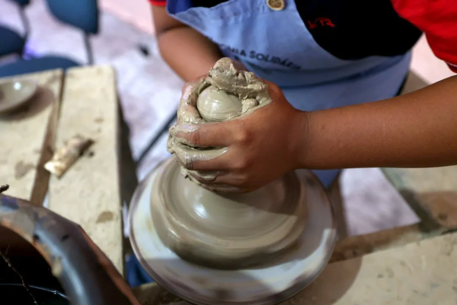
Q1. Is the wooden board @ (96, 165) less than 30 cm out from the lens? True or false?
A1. False.

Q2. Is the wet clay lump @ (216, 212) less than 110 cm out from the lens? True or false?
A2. True.

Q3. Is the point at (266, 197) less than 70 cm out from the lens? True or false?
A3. True.

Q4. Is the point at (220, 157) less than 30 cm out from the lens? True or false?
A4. False.

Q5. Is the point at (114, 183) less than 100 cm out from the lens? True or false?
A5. True.

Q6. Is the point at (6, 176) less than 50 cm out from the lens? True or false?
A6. False.

